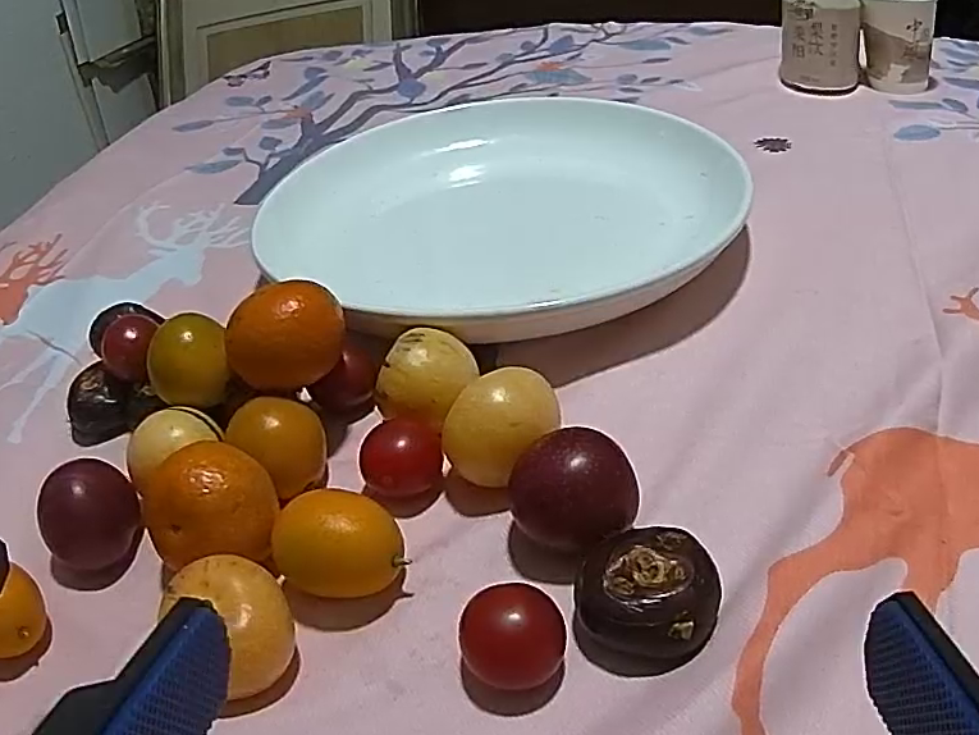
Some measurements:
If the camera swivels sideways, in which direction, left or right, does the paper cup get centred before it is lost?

right

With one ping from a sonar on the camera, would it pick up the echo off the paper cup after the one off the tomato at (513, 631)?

yes

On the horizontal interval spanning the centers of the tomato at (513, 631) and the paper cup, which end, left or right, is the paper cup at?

right

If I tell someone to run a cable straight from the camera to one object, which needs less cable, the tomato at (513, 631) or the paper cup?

the tomato

